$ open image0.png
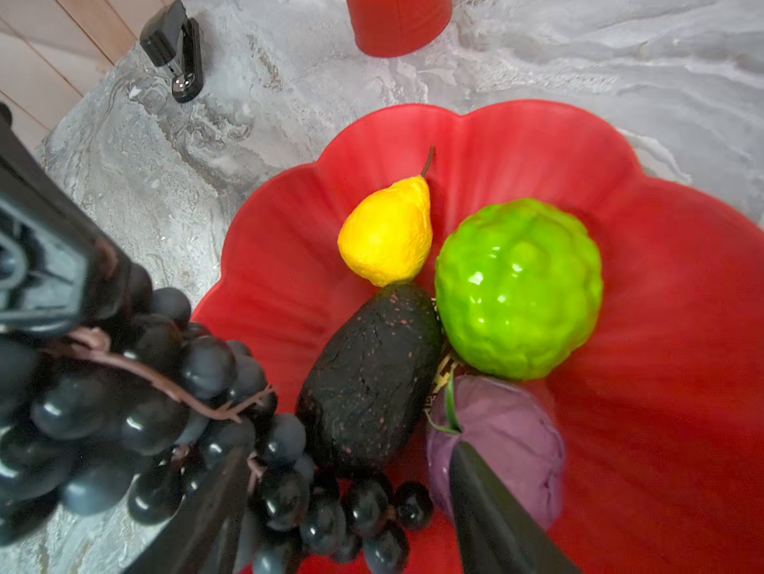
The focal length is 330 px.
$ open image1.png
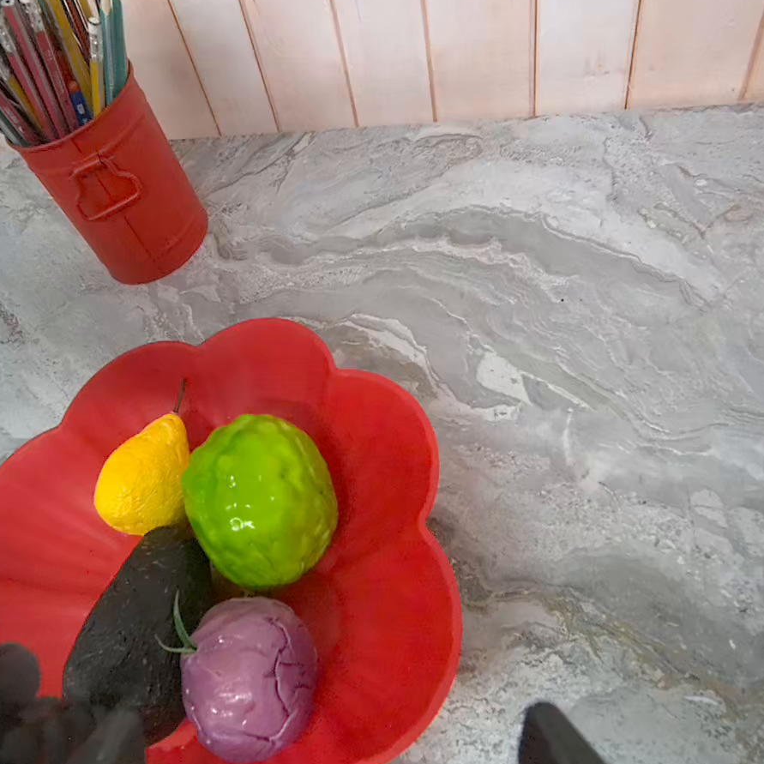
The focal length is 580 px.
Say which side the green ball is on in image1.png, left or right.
left

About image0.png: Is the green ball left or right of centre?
right

